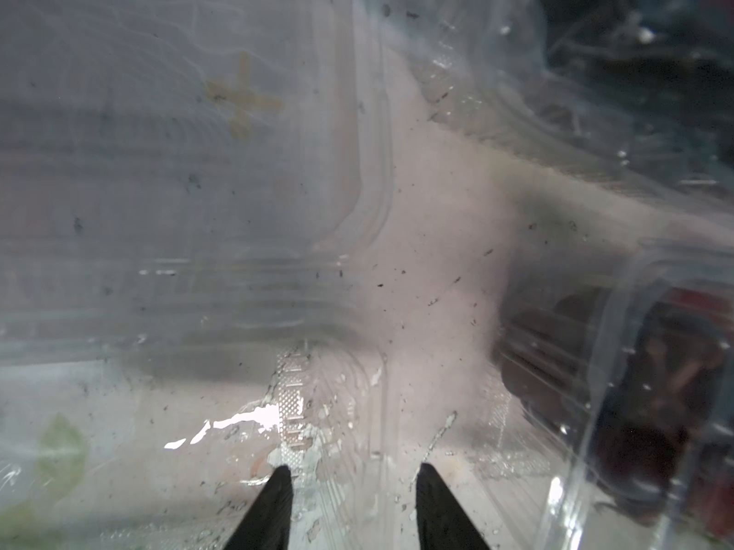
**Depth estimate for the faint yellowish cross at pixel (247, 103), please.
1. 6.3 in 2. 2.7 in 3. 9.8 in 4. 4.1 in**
4

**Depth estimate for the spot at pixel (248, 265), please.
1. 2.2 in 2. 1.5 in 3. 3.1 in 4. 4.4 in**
4

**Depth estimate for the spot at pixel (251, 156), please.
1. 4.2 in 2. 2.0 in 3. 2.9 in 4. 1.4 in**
1

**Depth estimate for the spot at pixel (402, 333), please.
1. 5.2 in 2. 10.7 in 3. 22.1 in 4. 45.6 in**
1

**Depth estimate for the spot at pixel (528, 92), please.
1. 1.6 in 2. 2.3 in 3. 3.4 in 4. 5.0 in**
4

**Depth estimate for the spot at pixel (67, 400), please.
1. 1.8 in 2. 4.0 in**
2

